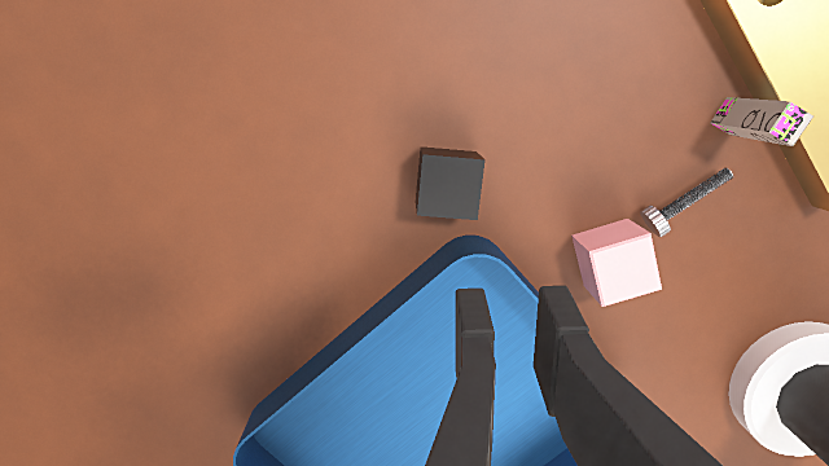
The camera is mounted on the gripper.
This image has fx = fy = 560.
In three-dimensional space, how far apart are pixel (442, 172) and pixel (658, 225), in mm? 132 mm.
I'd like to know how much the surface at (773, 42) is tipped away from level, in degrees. 0°.
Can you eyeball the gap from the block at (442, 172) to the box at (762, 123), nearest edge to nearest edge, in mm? 137 mm.
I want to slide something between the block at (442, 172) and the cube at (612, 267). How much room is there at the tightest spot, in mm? 65 mm.
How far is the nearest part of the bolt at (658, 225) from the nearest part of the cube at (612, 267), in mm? 8 mm.
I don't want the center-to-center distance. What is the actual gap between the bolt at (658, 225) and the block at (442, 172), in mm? 101 mm.
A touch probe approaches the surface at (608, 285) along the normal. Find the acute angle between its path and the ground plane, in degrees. 89°.
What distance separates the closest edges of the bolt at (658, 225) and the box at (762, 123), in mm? 18 mm.
